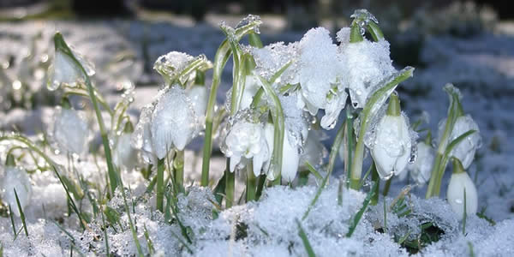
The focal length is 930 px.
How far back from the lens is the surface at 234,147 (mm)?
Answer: ~256 mm.
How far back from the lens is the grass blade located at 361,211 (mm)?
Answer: ~254 mm.
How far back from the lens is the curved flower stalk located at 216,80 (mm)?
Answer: ~286 mm.
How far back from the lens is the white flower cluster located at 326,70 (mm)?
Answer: ~264 mm.
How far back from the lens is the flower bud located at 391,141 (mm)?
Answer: ~266 mm.
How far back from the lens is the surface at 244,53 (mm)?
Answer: ~272 mm.
